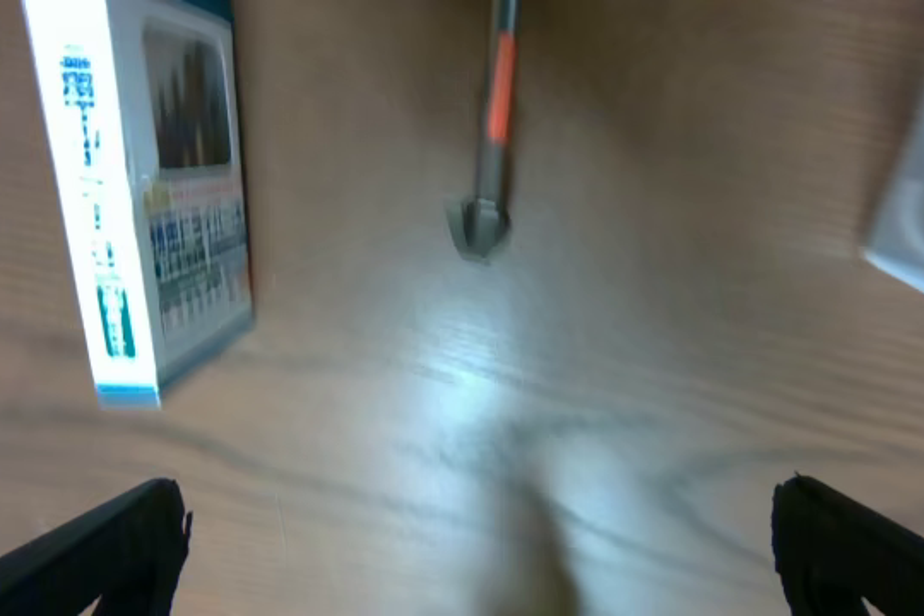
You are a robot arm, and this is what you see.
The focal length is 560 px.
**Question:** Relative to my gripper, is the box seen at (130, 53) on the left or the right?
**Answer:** Left.

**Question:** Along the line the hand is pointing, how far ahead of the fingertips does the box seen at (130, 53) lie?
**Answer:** 10.8 centimeters.

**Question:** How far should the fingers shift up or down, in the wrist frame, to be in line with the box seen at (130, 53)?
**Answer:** 6.8 centimeters up.

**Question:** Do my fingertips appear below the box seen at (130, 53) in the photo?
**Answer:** Yes.

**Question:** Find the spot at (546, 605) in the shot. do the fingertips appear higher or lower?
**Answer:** Higher.

